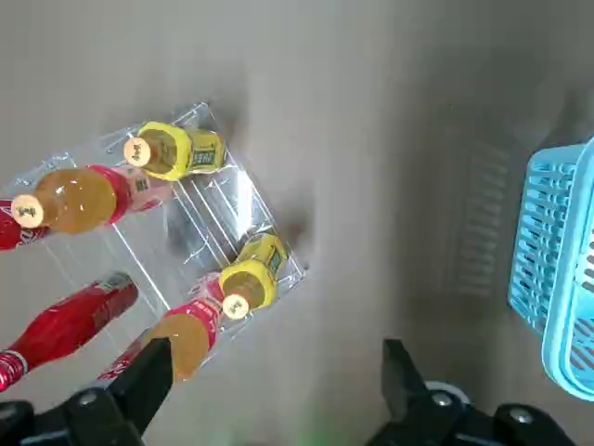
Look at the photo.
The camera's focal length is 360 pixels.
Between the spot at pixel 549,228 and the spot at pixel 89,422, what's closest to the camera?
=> the spot at pixel 89,422
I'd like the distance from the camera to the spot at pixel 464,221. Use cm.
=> 56 centimeters
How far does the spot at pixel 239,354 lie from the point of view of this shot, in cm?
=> 64 centimeters
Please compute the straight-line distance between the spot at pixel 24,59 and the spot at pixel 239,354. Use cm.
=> 59 centimeters
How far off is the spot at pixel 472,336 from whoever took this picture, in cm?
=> 60 centimeters
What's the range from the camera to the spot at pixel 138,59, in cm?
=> 54 centimeters
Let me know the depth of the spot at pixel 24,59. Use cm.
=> 56 centimeters
